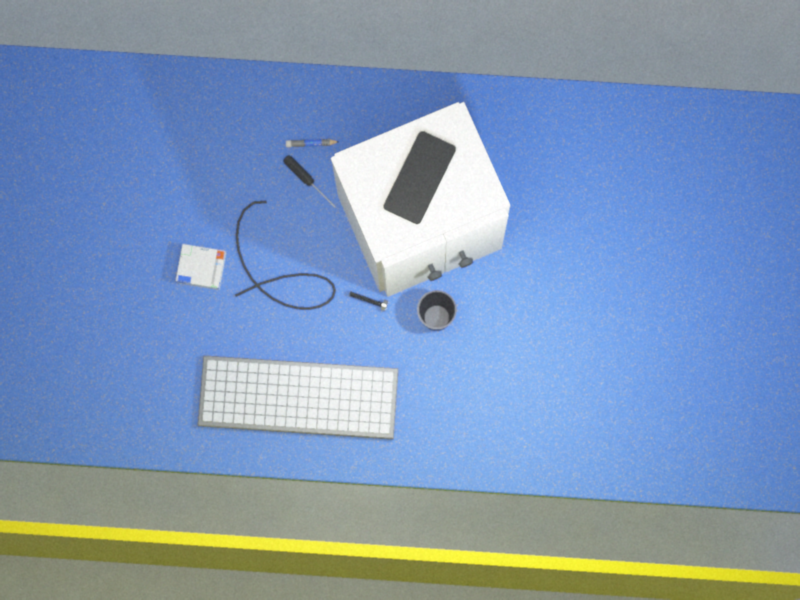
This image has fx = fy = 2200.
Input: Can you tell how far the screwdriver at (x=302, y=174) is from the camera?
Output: 4.06 m
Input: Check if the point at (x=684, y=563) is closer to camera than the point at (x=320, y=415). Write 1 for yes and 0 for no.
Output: 0
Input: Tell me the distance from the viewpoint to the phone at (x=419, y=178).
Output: 3.76 m
